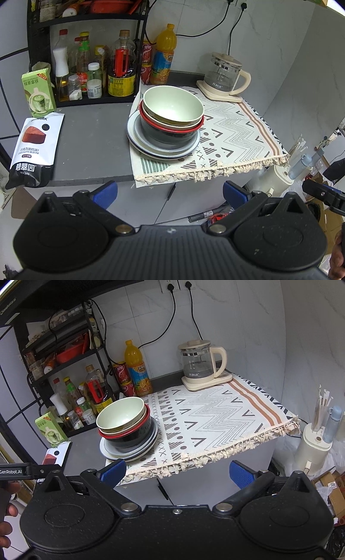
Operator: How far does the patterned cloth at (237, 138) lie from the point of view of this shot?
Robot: Around 0.544 meters
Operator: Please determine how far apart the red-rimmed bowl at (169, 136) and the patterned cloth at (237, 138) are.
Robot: Around 0.305 meters
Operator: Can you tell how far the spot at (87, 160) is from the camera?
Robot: Around 0.365 meters
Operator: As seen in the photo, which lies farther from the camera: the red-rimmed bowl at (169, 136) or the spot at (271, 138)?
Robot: The spot at (271, 138)
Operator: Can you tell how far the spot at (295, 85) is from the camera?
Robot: Around 0.880 meters
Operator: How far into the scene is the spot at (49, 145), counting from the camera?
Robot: Around 0.333 meters
